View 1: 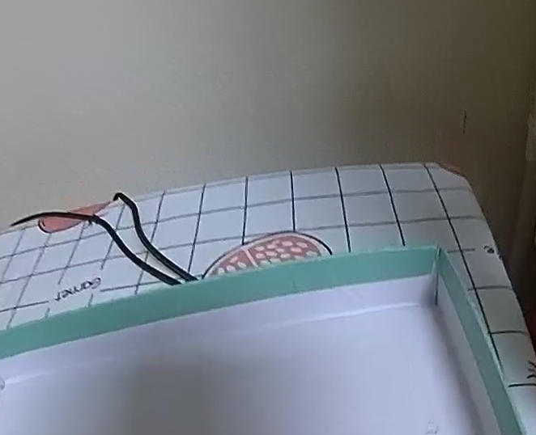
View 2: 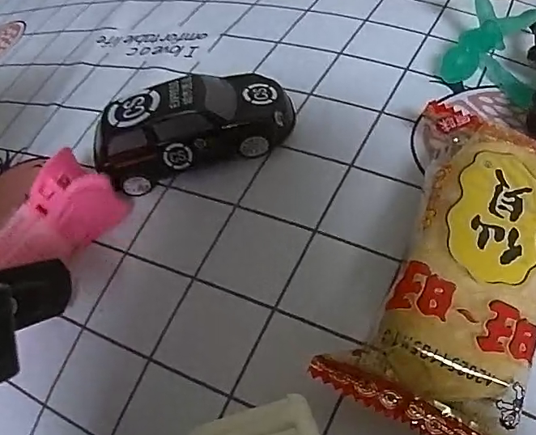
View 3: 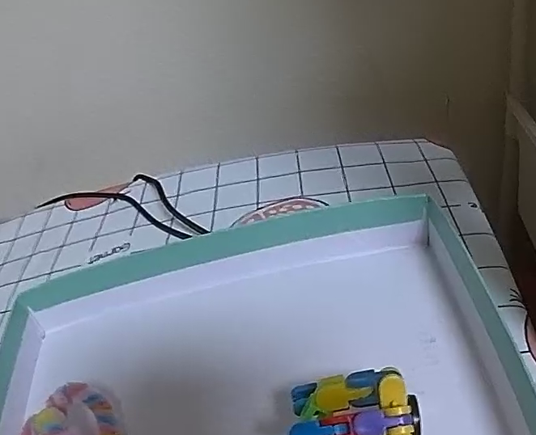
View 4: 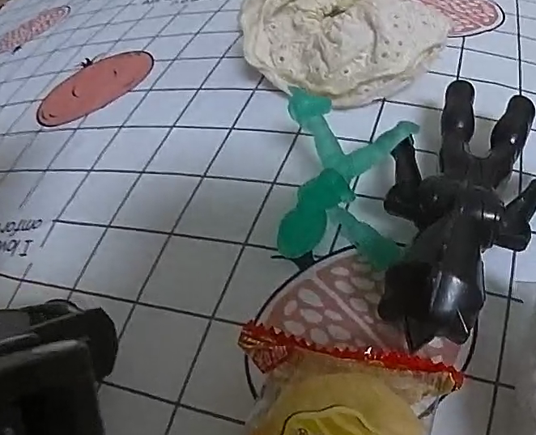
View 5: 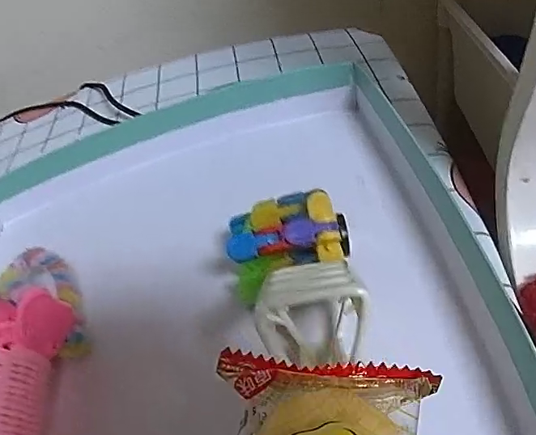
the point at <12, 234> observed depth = 11 inches
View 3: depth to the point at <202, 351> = 9 inches
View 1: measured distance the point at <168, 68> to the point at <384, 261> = 10 inches
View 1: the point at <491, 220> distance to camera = 16 inches
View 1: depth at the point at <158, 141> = 16 inches
